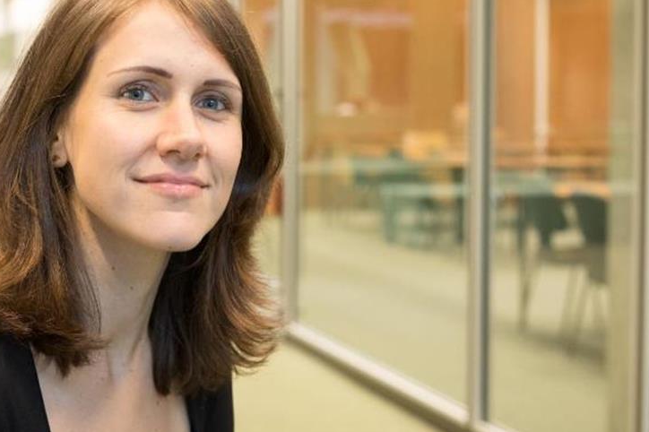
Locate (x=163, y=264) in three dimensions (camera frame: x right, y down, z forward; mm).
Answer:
(-173, 53, 1372)

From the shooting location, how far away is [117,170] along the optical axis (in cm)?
122

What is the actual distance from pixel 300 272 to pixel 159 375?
4362 mm

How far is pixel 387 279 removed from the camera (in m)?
5.34

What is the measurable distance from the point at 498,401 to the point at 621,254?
37.1 inches

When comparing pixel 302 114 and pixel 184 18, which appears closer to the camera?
pixel 184 18

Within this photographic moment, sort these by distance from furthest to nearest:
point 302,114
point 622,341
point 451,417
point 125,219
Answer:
point 302,114, point 451,417, point 622,341, point 125,219

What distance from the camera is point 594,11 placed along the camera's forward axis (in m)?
3.96

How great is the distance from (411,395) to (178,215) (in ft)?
12.2

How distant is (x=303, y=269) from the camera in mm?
5805

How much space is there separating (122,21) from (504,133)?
334 centimetres

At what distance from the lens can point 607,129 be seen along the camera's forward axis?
397 centimetres

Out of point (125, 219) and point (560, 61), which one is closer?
point (125, 219)

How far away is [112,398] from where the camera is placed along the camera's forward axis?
1374 mm

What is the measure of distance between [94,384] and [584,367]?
3.07 m

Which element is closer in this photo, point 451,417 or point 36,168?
point 36,168

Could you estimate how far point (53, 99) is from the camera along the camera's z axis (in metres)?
1.26

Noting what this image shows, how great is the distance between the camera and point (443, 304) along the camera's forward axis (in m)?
4.98

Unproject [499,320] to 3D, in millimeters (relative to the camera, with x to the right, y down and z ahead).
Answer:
(623, 372, 4617)

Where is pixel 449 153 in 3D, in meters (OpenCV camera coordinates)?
(0.47, -0.23, 4.85)

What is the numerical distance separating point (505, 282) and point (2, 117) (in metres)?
3.43

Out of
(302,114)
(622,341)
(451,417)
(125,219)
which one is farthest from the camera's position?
(302,114)

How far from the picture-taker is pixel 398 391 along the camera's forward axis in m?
4.85
